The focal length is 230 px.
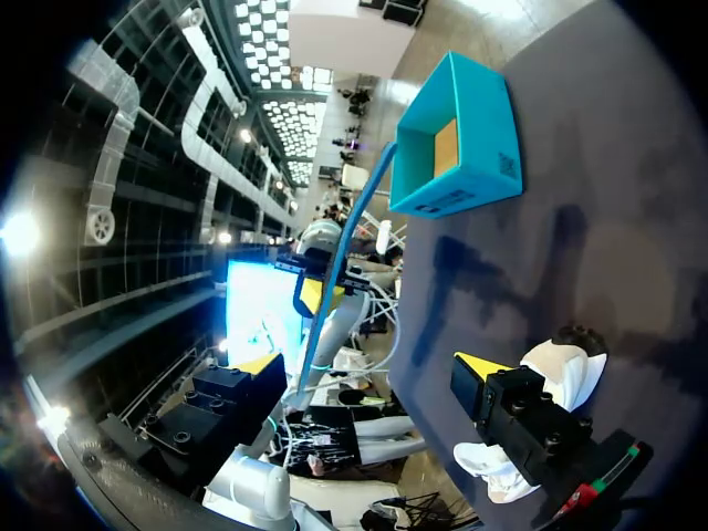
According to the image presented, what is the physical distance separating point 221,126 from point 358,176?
5.276m

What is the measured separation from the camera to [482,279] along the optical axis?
0.435 m

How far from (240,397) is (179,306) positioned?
20.459ft

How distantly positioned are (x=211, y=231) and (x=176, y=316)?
248.3cm

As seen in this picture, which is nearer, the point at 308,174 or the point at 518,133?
the point at 518,133

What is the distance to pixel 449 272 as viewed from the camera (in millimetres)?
569

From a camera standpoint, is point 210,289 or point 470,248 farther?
point 210,289

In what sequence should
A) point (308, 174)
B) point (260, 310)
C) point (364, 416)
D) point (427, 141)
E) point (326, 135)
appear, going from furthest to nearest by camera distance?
point (308, 174) → point (326, 135) → point (364, 416) → point (260, 310) → point (427, 141)

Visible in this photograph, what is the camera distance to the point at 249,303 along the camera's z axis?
161.6cm

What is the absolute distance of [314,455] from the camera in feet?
4.140

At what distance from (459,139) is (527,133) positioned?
160 mm

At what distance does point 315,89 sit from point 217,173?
3.803m

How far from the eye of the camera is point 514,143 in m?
0.317

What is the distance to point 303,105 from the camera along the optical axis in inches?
227.77

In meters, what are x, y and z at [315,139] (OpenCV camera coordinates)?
(-1.785, -4.381, 6.694)

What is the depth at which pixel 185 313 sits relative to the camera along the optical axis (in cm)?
435.1

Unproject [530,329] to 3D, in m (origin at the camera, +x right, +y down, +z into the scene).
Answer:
(0.254, 0.090, 0.297)

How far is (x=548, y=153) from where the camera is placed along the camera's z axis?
0.257 m

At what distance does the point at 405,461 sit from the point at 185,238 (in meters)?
6.275

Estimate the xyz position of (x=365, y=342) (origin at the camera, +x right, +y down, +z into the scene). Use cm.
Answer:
(-8.1, 138.2, 444.5)

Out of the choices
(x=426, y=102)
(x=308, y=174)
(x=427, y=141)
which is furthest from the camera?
(x=308, y=174)

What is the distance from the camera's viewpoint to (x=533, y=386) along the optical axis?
2.57 inches

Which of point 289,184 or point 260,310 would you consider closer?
point 260,310
